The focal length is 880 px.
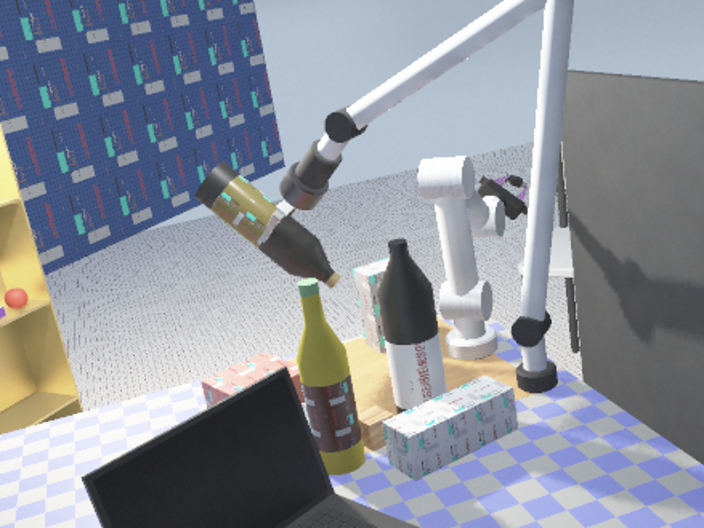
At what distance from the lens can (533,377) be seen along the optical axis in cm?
146.7

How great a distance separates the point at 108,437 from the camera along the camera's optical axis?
159.1cm

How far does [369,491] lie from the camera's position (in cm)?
128.0

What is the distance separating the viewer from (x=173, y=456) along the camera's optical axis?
111.8 centimetres

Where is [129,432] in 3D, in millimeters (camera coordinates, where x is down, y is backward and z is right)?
(305, -1596, -403)

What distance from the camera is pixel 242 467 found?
3.871ft

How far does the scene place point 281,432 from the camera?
1228 mm

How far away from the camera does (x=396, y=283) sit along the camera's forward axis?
135.4 cm

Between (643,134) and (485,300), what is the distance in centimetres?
41.8

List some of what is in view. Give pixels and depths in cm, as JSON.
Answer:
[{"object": "bottle", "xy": [255, 220], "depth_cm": 163.6}, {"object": "block", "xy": [372, 427], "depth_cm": 137.7}, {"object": "box", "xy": [449, 427], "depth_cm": 130.2}]

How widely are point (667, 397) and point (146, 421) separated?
1.01 m

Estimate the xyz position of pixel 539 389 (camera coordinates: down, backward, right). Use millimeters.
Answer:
(211, -1472, 315)

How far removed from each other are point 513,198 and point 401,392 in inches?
25.34

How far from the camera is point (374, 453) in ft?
4.53
